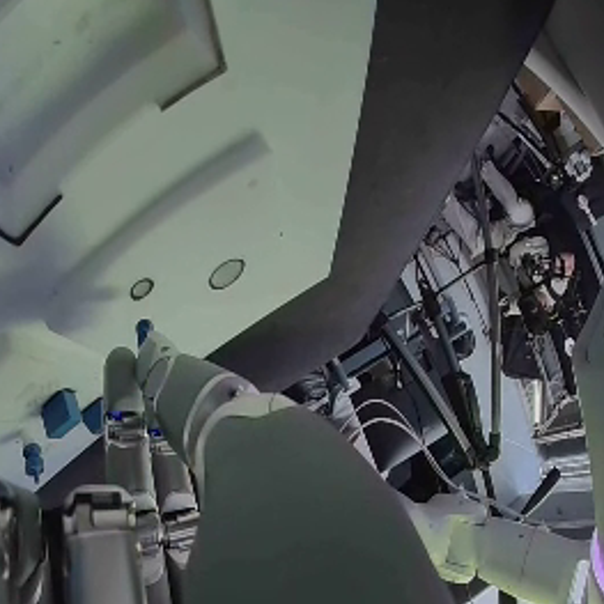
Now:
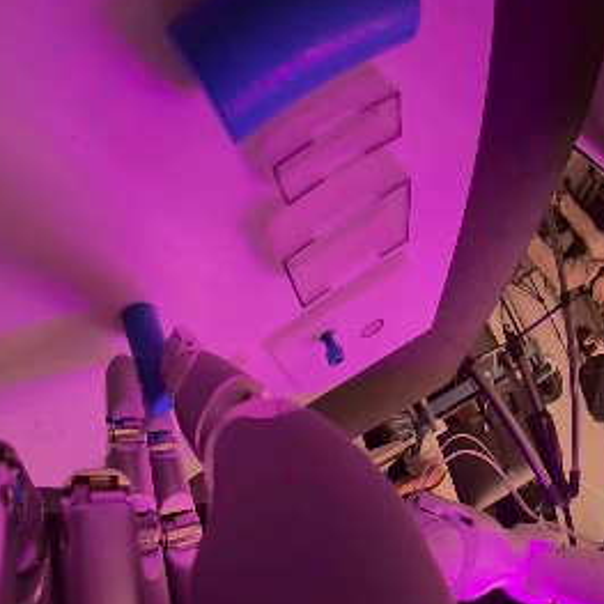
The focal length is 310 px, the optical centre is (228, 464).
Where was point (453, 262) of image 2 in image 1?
[356, 178]
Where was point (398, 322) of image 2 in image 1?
[276, 266]
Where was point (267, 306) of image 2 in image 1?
[7, 260]
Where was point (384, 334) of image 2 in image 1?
[256, 283]
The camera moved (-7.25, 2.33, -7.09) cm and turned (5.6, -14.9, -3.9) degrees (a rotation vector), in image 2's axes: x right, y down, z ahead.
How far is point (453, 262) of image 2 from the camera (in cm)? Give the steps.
In image 1: (356, 178)
Lens distortion: too large to triangulate
Depth by eye ≈ 19.9 cm
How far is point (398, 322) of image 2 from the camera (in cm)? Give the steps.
In image 1: (276, 266)
Lens distortion: too large to triangulate
Depth by eye ≈ 25.3 cm
